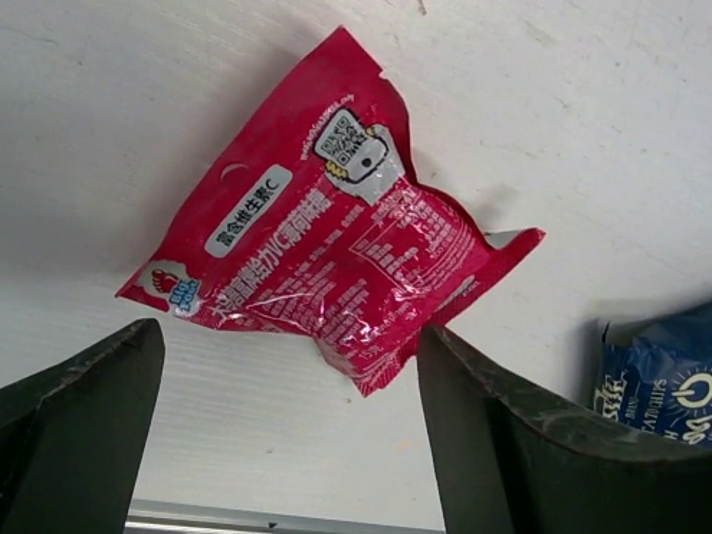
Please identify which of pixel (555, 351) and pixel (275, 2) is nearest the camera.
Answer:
Measured from the camera, the closer of pixel (555, 351) and pixel (275, 2) is pixel (275, 2).
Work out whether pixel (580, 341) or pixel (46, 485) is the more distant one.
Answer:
Between pixel (46, 485) and pixel (580, 341), the one that lies farther from the camera is pixel (580, 341).
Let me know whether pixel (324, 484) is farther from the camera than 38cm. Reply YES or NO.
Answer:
NO
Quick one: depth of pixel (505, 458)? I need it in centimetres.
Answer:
The distance between the camera and pixel (505, 458) comes out to 8.3cm.
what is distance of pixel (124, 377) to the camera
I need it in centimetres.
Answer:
Pixel (124, 377) is at a depth of 11.7cm.
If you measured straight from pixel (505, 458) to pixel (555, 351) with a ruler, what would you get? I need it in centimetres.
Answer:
The actual distance between pixel (505, 458) and pixel (555, 351) is close to 16.7cm.
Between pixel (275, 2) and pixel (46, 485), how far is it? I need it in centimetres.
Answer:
Between pixel (46, 485) and pixel (275, 2), the distance is 11.7cm.
